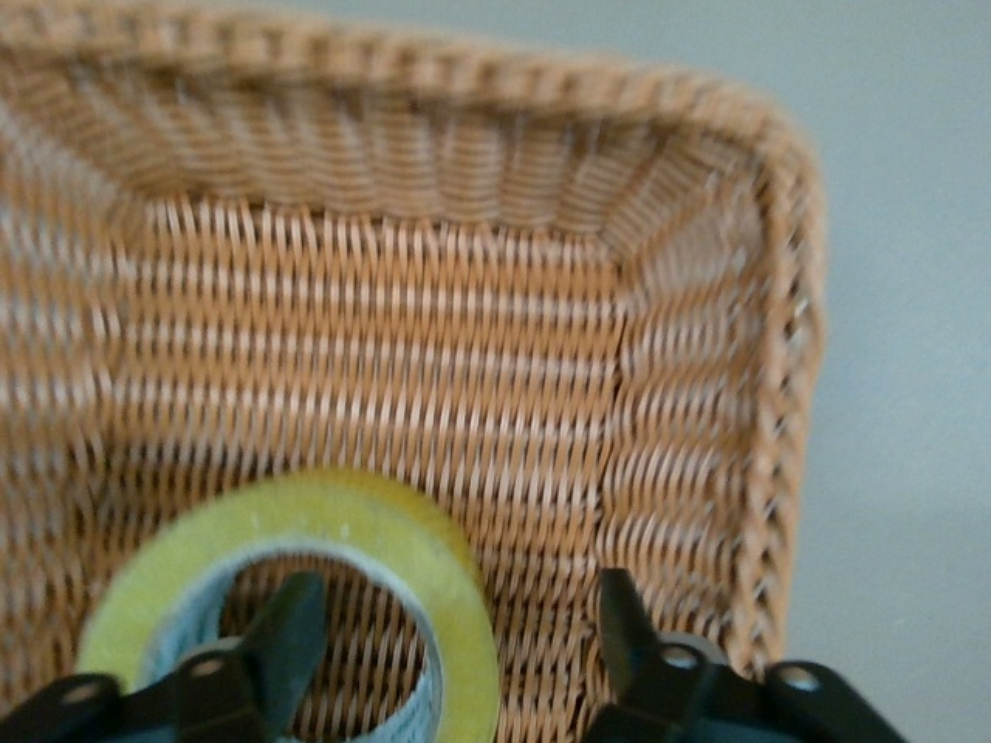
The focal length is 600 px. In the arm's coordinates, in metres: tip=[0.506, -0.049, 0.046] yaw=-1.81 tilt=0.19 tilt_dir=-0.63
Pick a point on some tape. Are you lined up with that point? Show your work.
Tape: pixel (452, 570)
Spot straight below the gripper: (459, 592)
Offset right in the image ≈ -0.002 m
Offset up in the image ≈ 0.008 m
Image right, in the arm's axes = (cos(yaw), sin(yaw)) = (cos(-1.81), sin(-1.81)) = (-0.237, -0.972)
Image up, in the arm's axes = (-sin(yaw), cos(yaw)) = (0.972, -0.237)
Move = offset right * image right + offset up * image up = -0.002 * (-0.237, -0.972) + 0.008 * (0.972, -0.237) = (0.008, 0.000) m
Target = tip + move = (0.506, -0.049) + (0.008, 0.000) = (0.514, -0.049) m
Length of the move = sqrt(0.008^2 + 0.000^2) = 0.008 m
Lined up (within 0.02 m)? 0.008 < 0.02, so yes
